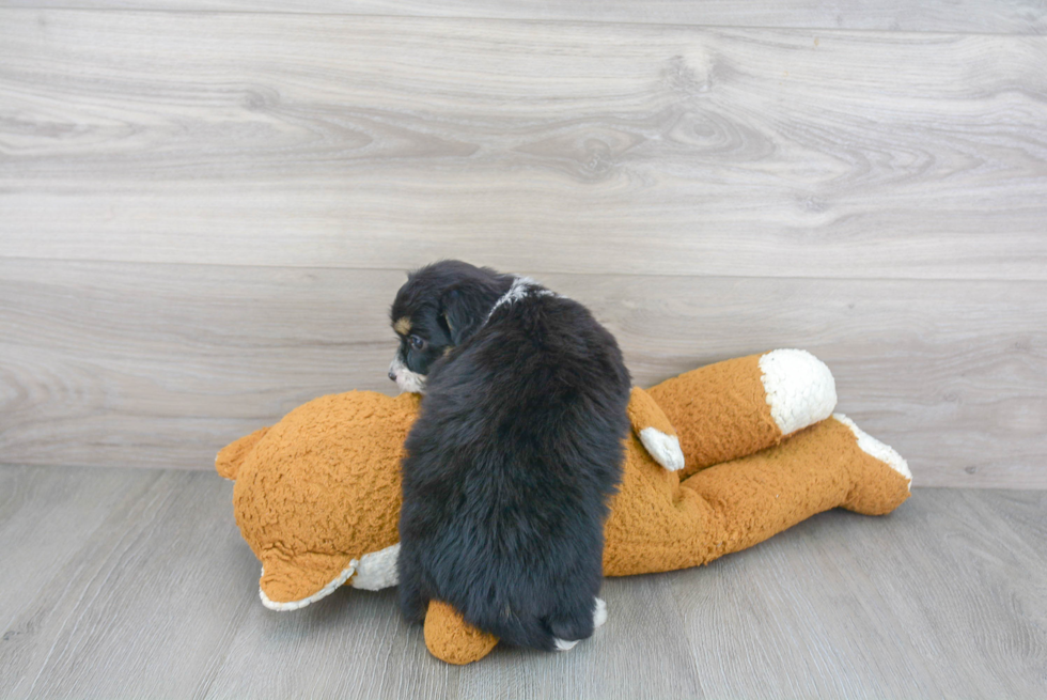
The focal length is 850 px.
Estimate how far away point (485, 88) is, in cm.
80.8
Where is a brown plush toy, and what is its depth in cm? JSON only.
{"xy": [655, 510], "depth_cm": 73.5}
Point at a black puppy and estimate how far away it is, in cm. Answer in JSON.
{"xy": [505, 453], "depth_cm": 62.5}
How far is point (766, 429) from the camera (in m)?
0.80
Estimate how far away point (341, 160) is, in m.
0.82
